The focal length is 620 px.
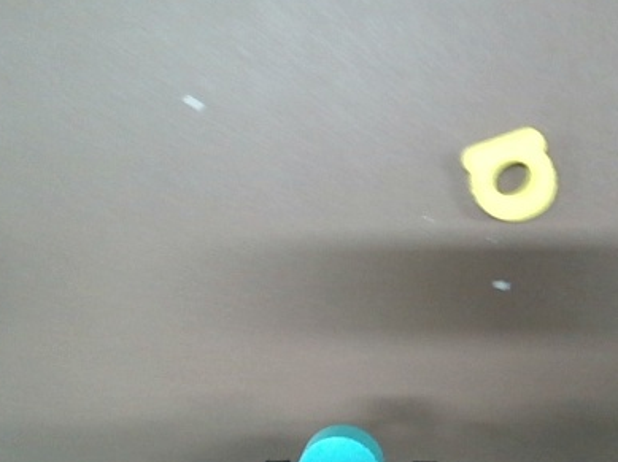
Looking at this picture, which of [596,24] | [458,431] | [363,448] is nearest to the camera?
[363,448]

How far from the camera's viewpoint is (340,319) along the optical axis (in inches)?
7.81

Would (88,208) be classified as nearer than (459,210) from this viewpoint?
No

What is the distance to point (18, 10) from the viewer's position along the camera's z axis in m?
0.203

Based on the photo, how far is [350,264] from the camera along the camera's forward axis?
0.196 metres

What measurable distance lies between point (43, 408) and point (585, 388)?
183 mm

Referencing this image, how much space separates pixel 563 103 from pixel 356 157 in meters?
0.064

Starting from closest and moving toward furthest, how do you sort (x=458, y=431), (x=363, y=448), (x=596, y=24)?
(x=363, y=448) < (x=596, y=24) < (x=458, y=431)

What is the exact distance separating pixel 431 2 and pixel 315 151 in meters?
0.056

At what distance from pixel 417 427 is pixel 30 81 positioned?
165 millimetres

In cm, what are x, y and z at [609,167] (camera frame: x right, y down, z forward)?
(9.1, -2.0, 17.8)

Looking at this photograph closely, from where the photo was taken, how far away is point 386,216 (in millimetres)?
192

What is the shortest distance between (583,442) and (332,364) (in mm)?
87

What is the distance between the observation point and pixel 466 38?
0.592 ft

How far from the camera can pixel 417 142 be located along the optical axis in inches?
7.36

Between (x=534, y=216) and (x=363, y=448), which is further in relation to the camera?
(x=534, y=216)

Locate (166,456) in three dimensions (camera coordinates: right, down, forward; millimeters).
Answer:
(-49, 78, 215)

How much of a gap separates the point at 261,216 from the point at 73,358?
0.081 m

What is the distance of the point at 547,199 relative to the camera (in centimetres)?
17.6

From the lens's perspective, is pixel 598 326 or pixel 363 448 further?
pixel 598 326

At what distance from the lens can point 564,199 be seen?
0.181m

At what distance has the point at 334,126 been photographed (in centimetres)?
19.1

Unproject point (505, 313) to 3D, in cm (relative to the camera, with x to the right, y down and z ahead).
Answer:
(6.3, 2.6, 18.9)
